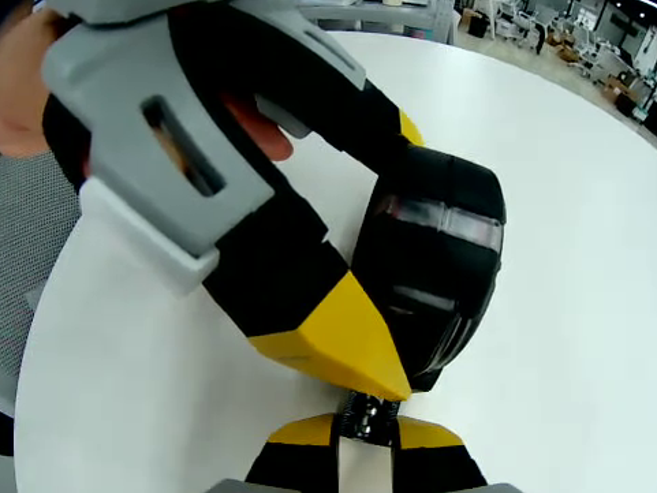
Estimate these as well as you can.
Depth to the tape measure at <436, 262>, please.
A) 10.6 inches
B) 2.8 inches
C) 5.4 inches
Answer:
B
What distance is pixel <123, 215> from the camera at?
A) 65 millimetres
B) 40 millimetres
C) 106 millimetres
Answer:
B
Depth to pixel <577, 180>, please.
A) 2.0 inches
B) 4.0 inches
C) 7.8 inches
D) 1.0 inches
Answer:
C
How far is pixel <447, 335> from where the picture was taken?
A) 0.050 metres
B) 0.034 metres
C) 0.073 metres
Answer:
C
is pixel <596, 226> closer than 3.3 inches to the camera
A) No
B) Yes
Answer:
A
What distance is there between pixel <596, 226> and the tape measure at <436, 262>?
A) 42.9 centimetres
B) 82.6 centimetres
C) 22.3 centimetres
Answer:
C
